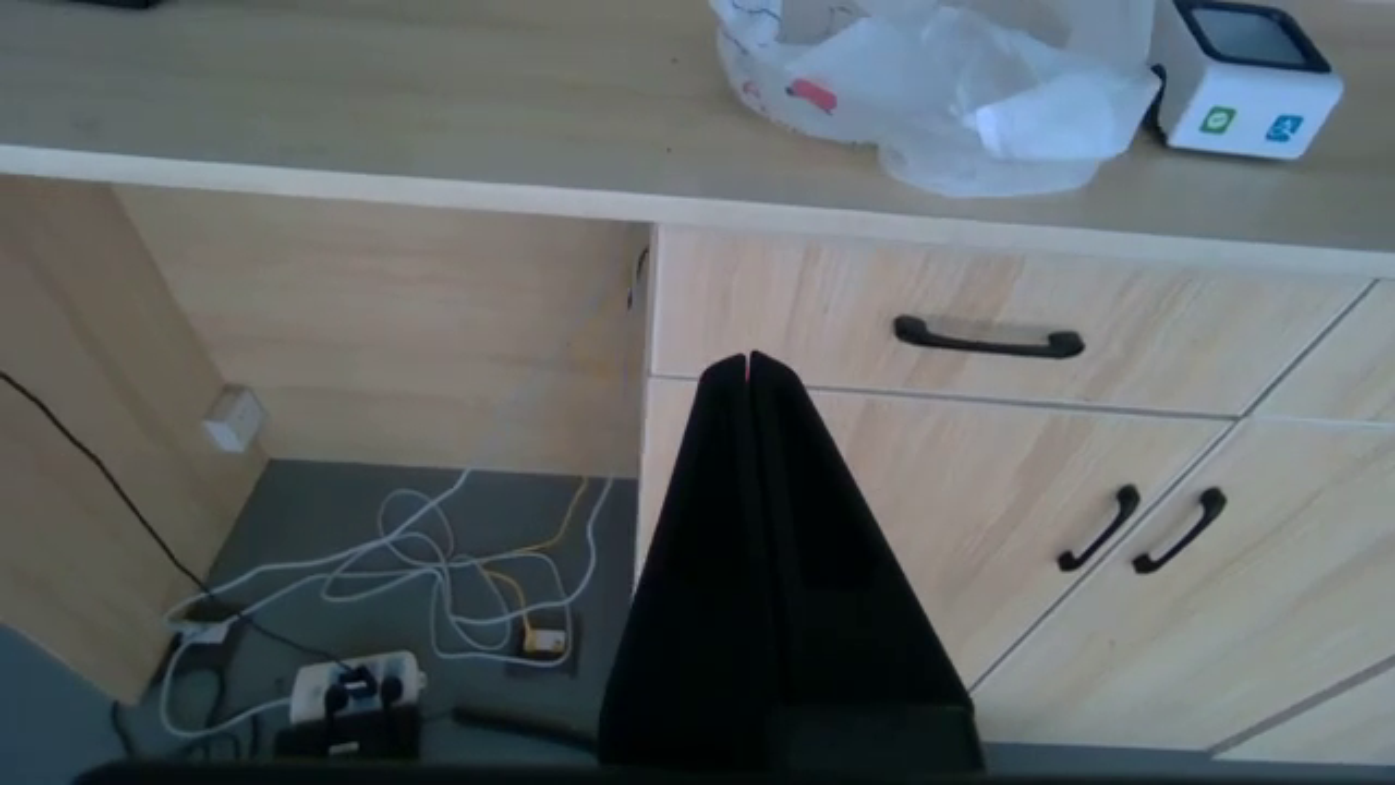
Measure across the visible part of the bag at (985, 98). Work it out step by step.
True size ≈ 22.5 cm
Endpoints: (740, 98), (1154, 98)
Apparent size = 1154 - 740 = 414 px
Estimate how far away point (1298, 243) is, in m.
0.437
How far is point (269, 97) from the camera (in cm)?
44.5
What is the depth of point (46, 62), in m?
0.452
